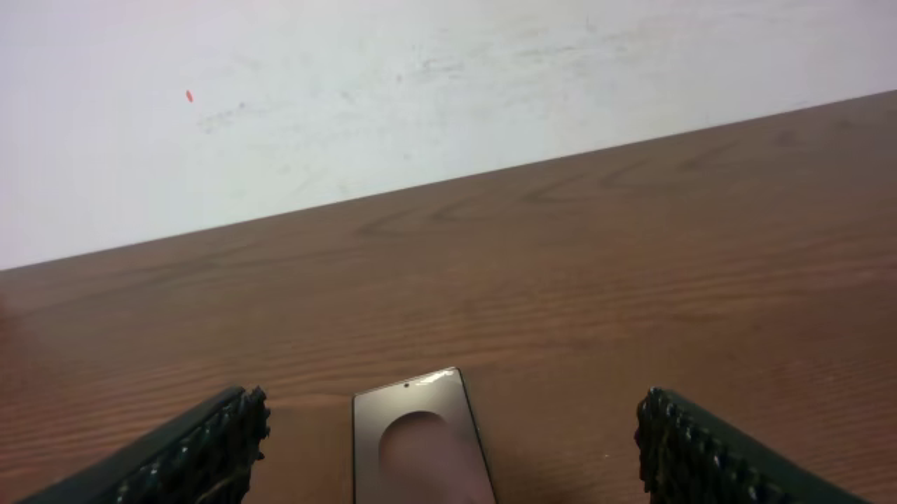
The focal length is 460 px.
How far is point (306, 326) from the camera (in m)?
0.394
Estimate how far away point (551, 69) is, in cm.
57.8
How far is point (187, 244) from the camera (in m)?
0.572
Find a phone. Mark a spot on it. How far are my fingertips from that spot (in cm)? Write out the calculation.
Where the fingertips would meet: at (447, 413), depth ≈ 9.5 cm
Phone: at (418, 459), depth ≈ 27.0 cm
Ahead = object depth - fingertip depth = 27.0 - 9.5 = 17.5 cm
Right of the fingertips ≈ -1.9 cm
Down from the fingertips ≈ 9.0 cm
Straight-line distance = √(ahead² + right² + down²) = √(17.5² + (-1.9)² + 9.0²) = 19.8 cm
